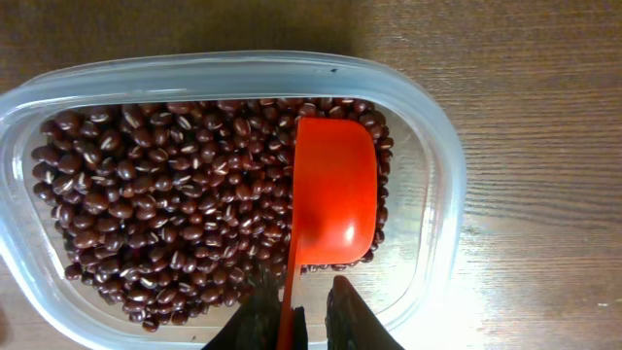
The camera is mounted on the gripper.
how much farther is pixel (428, 77) compared to pixel (240, 194)
I need it in millimeters. Roughly is fine.
=> around 33 millimeters
the depth at pixel (16, 188) in millimeters? Roughly is fine.
=> around 106 millimeters
Quick one: pixel (566, 304) nearer the lens than pixel (490, 160)? Reply YES or NO.
=> NO
Tell me the distance between pixel (132, 68) and pixel (566, 304). I need it in millimeters. Roughly is fine.
=> around 291 millimeters
From this vantage point, how far off is pixel (132, 68) in millimeters? Roughly is fine.
=> around 92 millimeters
Is distance camera to pixel (176, 212) smaller than 200 millimeters? Reply YES or NO.
=> YES
